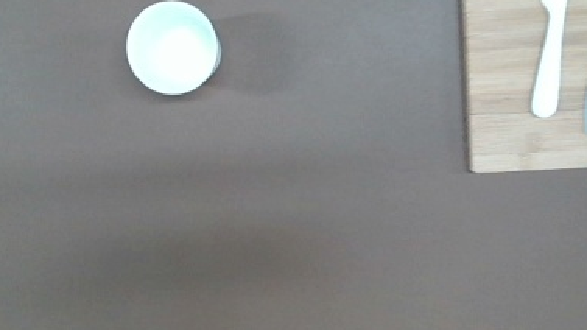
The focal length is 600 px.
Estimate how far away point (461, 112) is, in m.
0.565
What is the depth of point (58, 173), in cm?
59.5
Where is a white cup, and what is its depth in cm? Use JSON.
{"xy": [173, 44], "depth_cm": 51.8}
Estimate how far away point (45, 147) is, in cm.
59.3
